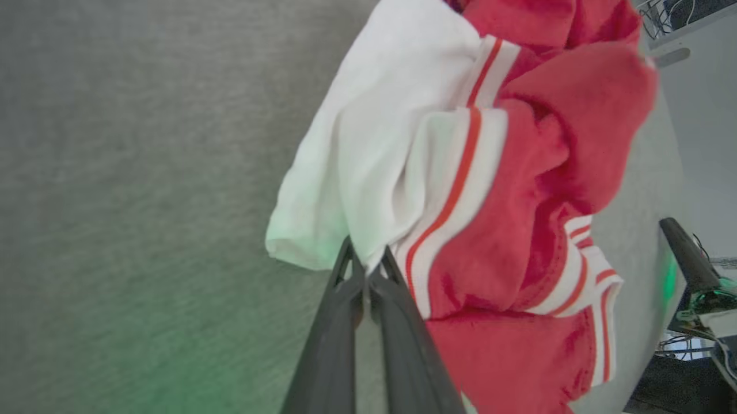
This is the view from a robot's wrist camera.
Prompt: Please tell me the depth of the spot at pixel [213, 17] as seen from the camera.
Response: 0.137 meters

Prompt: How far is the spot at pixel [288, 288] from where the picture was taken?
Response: 0.126 meters

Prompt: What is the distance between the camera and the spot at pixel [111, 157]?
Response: 0.108 meters

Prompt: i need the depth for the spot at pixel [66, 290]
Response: 0.096 meters

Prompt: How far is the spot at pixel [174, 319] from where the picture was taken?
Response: 0.108 meters

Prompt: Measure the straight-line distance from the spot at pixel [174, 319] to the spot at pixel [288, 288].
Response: 0.044 meters

